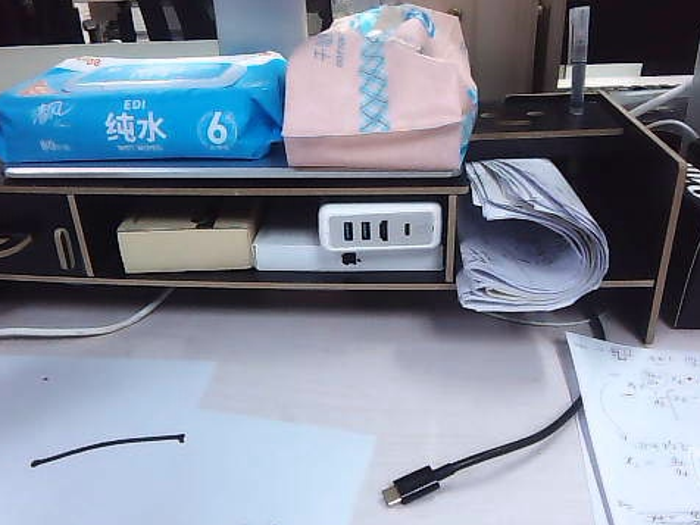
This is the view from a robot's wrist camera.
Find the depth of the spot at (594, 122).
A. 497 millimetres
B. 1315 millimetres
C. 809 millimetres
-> A
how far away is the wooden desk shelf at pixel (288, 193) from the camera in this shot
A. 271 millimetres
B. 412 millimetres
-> B
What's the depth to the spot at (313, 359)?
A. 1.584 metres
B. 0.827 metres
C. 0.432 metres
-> C
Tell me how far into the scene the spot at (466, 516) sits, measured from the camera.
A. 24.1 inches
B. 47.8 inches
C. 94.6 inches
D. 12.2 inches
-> D
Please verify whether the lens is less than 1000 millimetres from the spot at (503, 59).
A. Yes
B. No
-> A
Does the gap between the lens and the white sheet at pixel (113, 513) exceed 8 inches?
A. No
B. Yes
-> B
